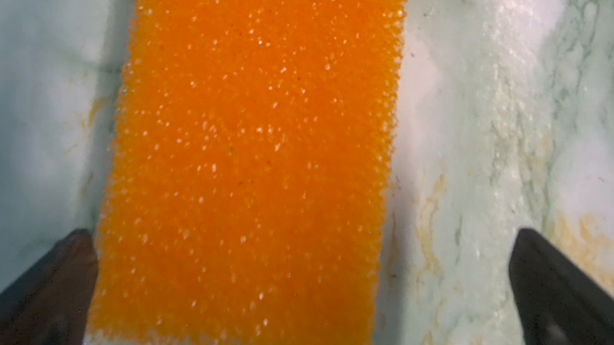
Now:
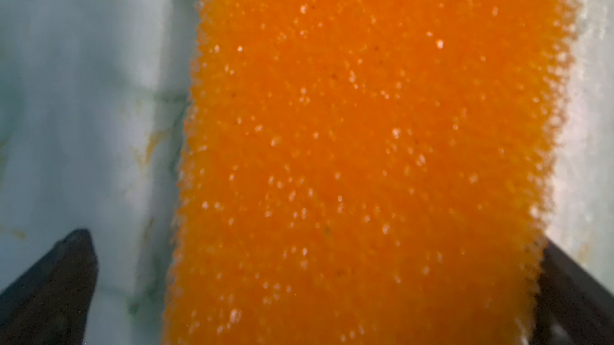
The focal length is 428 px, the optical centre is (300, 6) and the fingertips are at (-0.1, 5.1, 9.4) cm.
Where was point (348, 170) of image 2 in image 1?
[248, 102]
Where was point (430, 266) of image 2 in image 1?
[310, 175]
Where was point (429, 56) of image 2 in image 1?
[307, 16]
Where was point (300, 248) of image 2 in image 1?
[211, 165]
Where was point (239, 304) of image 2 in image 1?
[160, 216]
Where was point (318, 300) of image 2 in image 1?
[224, 207]
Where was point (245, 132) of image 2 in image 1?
[170, 76]
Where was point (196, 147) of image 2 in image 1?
[131, 90]
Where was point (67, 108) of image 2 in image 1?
[22, 81]
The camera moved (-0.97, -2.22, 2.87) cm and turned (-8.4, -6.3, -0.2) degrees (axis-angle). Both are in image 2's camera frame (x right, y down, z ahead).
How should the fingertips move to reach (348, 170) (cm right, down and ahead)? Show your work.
Match in image 1: (248, 102)
Lens distortion: small
With the camera's turn undone = (248, 102) rotated by (8.4, 6.3, 0.2) degrees = (296, 37)
Parallax in y = 37 − 170 = -133 px
Pixels from centre = 37 − 6 = 31 px
Depth = (focal length × move down − pixels from centre × move ahead) ÷ parallax = (428 × (-2.22) − 31 × 2.87) ÷ (-133) = (-950.16 − 88.97) ÷ (-133) = -1039.13 ÷ (-133) = 7.8 cm
Right of the camera ≈ 0.9 cm
Down from the camera ≈ 2.8 cm
From the fingertips = (right, down, depth) − fingertips = (0.9, 2.8, 7.8) − (-0.1, 5.1, 9.4) = (1.0, -2.3, -1.6) cm
Between the fingers? no
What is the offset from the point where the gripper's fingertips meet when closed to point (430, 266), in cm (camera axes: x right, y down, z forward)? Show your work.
Match in image 1: (310, 175)
Lens distortion: small
With the camera's turn undone = (310, 175) rotated by (8.4, 6.3, 0.2) degrees = (355, 107)
Parallax in y = 107 − 266 = -159 px
Pixels from centre = 107 − 6 = 101 px
Depth = (focal length × move down − pixels from centre × move ahead) ÷ parallax = (428 × (-2.22) − 101 × 2.87) ÷ (-159) = (-950.16 − 289.87) ÷ (-159) = -1240.03 ÷ (-159) = 7.8 cm
Right of the camera ≈ 2.4 cm
Down from the camera ≈ 4.5 cm
From the fingertips = (right, down, depth) − fingertips = (2.4, 4.5, 7.8) − (-0.1, 5.1, 9.4) = (2.5, -0.6, -1.6) cm
Between the fingers? maybe
